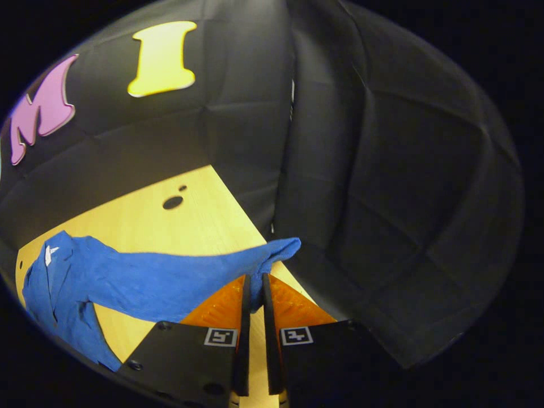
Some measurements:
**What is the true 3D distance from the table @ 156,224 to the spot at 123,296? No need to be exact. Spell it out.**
Twenty centimetres

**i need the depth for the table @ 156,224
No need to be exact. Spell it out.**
Thirty-three centimetres

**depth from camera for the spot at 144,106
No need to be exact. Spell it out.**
Thirty-one centimetres

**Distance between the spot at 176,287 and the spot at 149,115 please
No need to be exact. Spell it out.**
Forty-five centimetres

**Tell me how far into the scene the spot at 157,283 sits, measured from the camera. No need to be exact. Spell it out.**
Nineteen centimetres

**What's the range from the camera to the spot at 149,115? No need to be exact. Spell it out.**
Thirty-three centimetres

